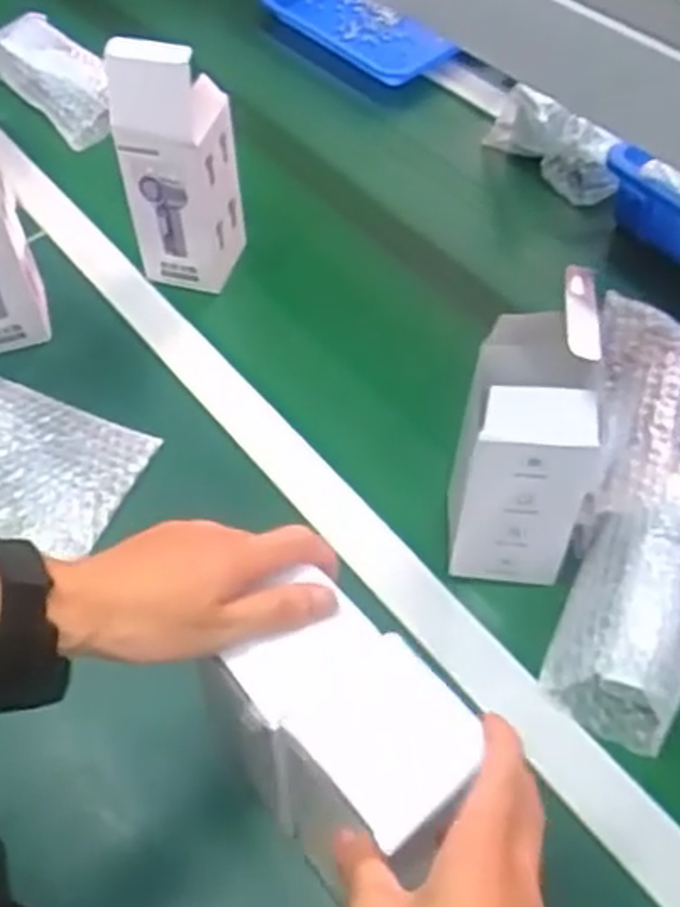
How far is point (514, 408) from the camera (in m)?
0.592
